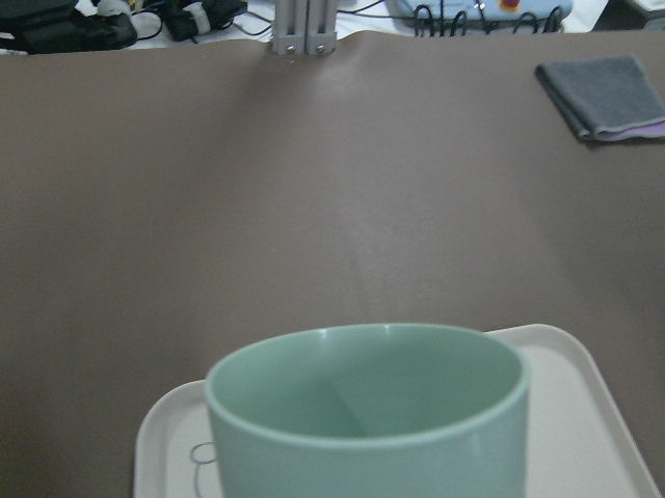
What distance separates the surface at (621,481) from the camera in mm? 308 mm.
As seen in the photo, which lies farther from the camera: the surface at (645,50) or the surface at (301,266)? The surface at (645,50).
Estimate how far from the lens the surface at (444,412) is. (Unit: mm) 173 mm.
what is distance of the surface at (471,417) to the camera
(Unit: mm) 155 mm.
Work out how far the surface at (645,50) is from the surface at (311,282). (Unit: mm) 551 mm.
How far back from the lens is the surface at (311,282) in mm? 371 mm.
